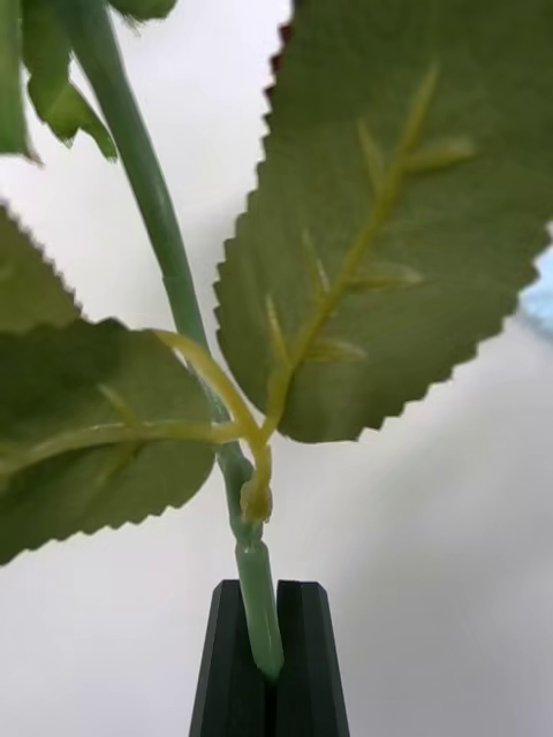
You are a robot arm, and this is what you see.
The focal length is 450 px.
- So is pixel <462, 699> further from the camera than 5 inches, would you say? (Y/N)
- Y
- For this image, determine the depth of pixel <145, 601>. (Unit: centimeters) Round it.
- Approximately 19 centimeters
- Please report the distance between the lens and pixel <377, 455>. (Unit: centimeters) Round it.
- Approximately 20 centimeters
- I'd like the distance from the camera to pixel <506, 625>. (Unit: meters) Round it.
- Approximately 0.20 meters
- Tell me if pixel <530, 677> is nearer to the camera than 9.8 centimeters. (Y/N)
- N
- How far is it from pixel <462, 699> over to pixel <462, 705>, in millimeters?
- Approximately 2 millimeters
